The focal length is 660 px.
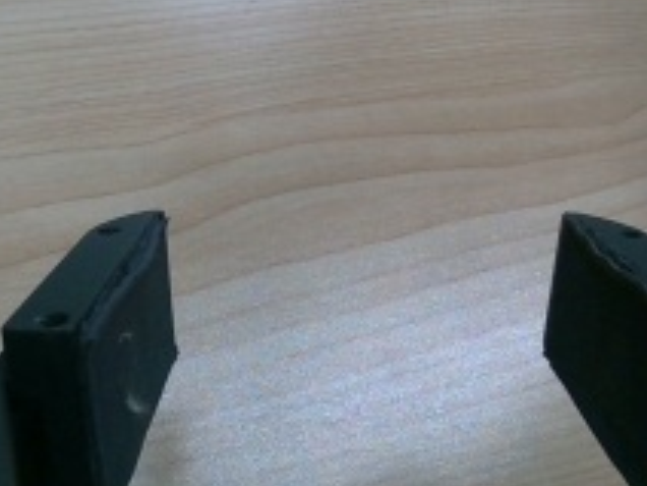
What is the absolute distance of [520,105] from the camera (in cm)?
19.2

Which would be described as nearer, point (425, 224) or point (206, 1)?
point (425, 224)

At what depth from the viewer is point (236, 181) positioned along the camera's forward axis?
0.533 feet

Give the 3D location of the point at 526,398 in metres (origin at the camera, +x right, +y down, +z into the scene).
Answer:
(0.044, 0.034, 0.142)

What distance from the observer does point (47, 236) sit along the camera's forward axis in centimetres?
14.7

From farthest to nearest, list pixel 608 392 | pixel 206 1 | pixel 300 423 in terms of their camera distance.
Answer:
1. pixel 206 1
2. pixel 300 423
3. pixel 608 392

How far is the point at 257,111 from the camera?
17.6 centimetres

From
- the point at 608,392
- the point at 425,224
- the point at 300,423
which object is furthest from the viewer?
the point at 425,224

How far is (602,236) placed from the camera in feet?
0.306

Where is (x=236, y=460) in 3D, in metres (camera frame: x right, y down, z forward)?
(-0.017, 0.042, 0.127)

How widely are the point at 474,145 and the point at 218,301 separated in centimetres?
8.3

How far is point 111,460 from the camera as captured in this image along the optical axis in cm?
7.6

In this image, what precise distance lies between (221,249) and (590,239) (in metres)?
0.085

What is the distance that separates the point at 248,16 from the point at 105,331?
14.2 centimetres

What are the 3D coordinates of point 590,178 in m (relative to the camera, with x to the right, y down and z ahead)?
(0.073, -0.017, 0.181)

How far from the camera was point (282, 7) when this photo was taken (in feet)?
0.654

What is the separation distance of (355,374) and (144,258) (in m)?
0.064

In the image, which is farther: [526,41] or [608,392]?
[526,41]

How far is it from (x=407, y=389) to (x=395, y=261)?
0.032 metres

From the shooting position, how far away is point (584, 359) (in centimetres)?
9.3

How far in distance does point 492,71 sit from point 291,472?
0.132 meters

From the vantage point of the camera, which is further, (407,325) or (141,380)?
(407,325)

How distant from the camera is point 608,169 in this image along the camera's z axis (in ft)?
0.603
